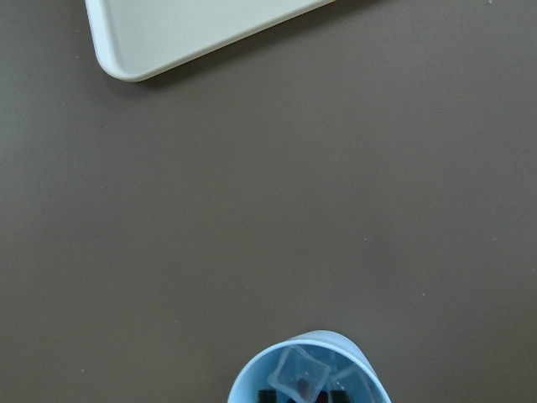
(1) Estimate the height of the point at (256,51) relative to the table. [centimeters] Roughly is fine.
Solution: 0cm.
